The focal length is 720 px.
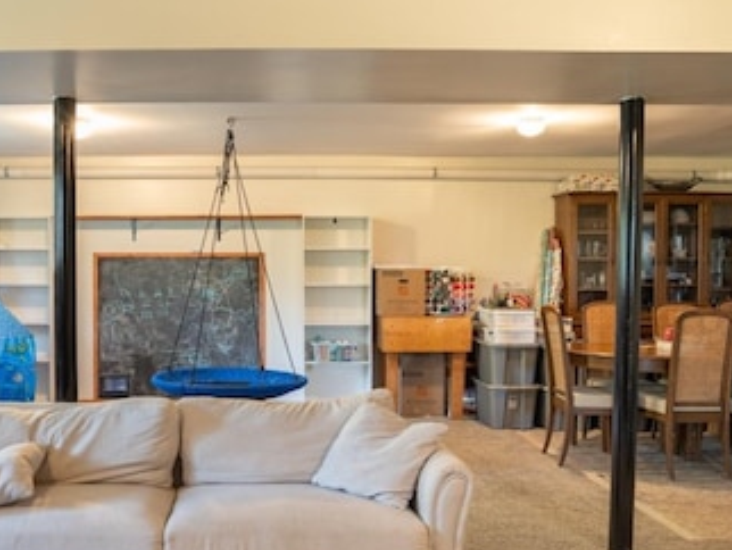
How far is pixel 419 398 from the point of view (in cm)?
685

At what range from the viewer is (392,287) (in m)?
6.79

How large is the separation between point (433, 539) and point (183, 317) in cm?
454

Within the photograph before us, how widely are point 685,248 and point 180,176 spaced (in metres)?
4.83

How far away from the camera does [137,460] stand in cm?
290

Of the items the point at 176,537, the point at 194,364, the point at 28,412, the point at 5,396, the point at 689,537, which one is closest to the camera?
the point at 176,537

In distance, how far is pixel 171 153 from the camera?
21.3 ft

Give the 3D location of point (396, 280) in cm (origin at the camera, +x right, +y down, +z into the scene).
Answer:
(25, 6, 679)

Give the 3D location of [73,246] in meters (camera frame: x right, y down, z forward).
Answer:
(-1.47, -0.14, 3.41)

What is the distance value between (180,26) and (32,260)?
4.90m

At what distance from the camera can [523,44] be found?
281cm

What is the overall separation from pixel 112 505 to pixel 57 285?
1.27 metres

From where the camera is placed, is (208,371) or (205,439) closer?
(205,439)

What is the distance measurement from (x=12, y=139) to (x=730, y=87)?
16.3 feet

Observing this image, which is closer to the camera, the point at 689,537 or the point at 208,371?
the point at 689,537

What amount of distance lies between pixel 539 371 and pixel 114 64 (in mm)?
4808

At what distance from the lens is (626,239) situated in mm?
3540

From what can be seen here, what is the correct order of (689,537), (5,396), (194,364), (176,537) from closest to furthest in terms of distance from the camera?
(176,537) < (689,537) < (5,396) < (194,364)

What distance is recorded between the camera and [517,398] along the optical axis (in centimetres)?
640

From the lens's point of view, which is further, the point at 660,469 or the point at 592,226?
the point at 592,226

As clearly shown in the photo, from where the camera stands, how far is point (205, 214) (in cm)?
683

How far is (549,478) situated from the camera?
187 inches

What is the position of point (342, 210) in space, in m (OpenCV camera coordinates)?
(-0.27, -0.64, 7.18)
